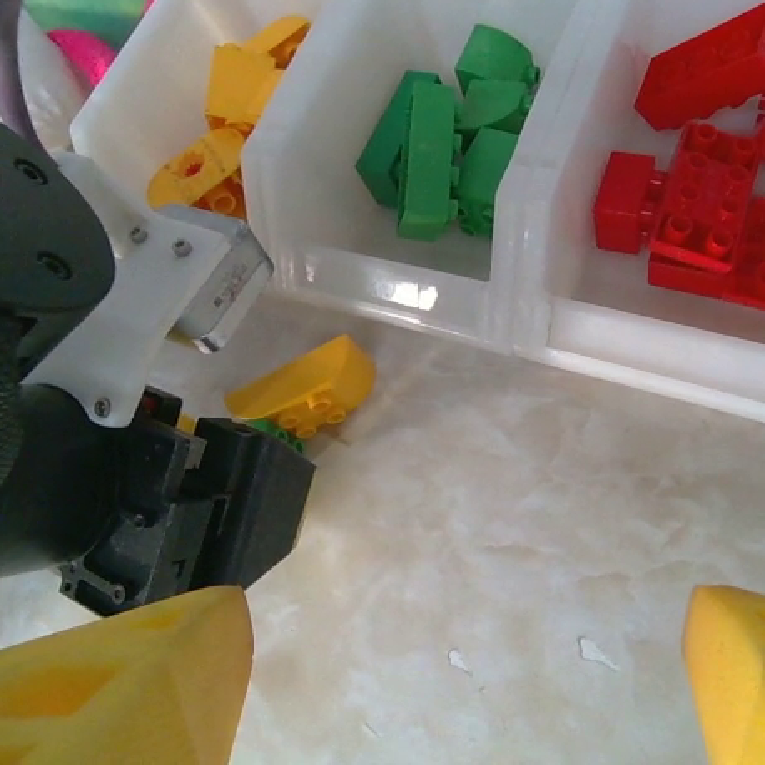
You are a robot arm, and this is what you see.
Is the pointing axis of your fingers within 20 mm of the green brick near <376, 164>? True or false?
False

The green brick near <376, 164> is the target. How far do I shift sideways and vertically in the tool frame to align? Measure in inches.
1.7 in left; 0.9 in up

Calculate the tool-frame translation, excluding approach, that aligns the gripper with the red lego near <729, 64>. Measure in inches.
4.3 in right; 2.7 in up

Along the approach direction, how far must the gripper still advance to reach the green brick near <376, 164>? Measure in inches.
About 10.4 in

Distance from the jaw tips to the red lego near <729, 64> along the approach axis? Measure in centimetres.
About 23.0 cm

